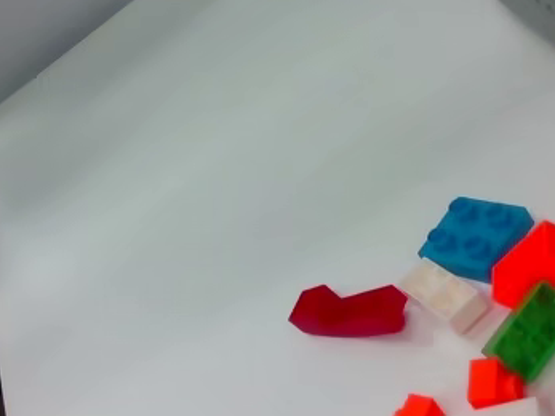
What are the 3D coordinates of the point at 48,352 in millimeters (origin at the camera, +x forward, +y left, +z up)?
(500, 118, -75)

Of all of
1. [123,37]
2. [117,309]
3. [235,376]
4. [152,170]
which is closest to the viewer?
[235,376]

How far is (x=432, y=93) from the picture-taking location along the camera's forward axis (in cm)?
47.5

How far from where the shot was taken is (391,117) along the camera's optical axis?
0.48 metres

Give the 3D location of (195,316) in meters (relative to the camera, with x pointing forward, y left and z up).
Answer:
(0.456, 0.038, -0.051)

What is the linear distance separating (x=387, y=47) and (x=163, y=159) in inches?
5.83

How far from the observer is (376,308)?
38.7 cm

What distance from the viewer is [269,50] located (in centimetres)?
59.7

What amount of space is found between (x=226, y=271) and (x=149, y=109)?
19.9 cm

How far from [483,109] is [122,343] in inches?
8.00

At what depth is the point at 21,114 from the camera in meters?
0.75

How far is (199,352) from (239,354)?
0.02m

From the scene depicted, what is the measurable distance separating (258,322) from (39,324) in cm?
15.5

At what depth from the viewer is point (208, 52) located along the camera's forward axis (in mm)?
642

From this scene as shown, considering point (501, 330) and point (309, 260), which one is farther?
point (309, 260)

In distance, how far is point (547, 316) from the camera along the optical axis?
34.0 centimetres

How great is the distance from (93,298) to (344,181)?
5.92 inches

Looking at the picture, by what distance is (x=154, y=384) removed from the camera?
17.24 inches

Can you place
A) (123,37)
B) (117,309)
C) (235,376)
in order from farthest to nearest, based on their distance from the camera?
1. (123,37)
2. (117,309)
3. (235,376)

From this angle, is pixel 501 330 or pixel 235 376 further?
pixel 235 376

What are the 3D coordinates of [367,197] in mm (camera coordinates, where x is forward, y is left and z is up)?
(448, -41, 5)

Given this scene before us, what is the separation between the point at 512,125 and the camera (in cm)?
42.8

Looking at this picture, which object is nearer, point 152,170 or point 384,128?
point 384,128
